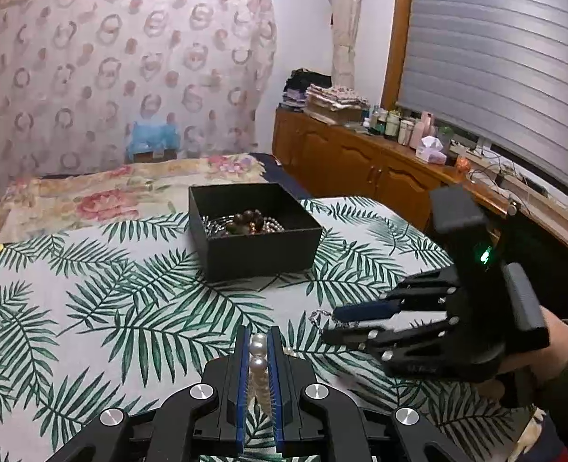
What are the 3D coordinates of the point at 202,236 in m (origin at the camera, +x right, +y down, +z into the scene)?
(-0.082, 0.005, 0.285)

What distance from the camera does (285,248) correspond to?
1.013 ft

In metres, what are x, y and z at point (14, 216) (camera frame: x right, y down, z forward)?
(-1.014, -0.092, 0.750)

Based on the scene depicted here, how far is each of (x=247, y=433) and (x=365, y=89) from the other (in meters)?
2.267

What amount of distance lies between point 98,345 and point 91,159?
2.025m

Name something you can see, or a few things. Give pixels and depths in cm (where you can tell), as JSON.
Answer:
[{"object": "black box", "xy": [259, 256], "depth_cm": 30.0}, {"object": "pearl necklace", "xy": [258, 351]}, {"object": "wooden cabinet", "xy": [377, 173], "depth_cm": 151.9}, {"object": "floral cover", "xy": [94, 196], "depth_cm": 102.5}]

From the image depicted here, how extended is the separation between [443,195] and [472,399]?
0.206 meters

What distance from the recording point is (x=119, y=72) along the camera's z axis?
1.534 metres

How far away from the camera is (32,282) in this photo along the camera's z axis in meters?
0.235

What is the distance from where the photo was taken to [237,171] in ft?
4.640

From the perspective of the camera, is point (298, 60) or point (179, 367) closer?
point (179, 367)

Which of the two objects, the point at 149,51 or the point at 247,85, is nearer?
the point at 149,51

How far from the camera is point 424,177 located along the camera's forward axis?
1.278m

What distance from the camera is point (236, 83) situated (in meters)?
1.978

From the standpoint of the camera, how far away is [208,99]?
1.955 metres

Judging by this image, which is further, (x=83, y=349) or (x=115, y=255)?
(x=115, y=255)

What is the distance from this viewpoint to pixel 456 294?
0.644ft

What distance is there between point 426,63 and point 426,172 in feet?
3.035
